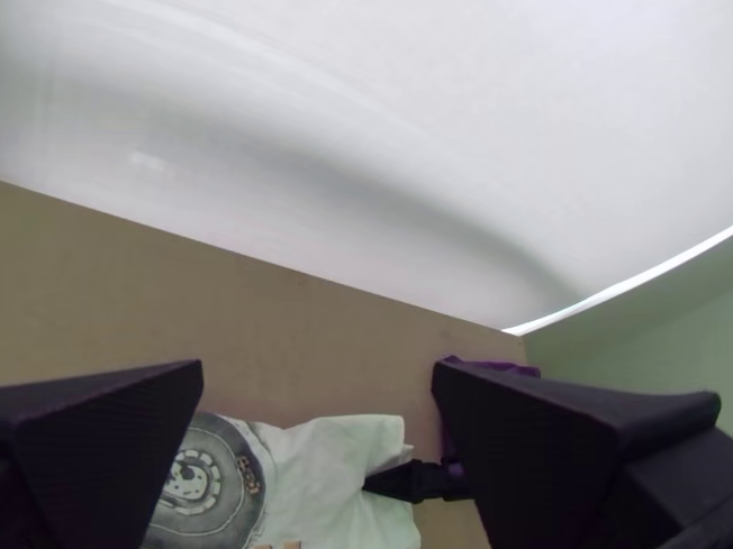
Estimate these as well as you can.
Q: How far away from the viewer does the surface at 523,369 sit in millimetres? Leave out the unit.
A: 742
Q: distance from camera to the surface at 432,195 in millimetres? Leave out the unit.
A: 523
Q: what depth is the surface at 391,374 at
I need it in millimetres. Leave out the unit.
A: 558
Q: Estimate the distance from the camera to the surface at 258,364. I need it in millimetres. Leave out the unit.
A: 426
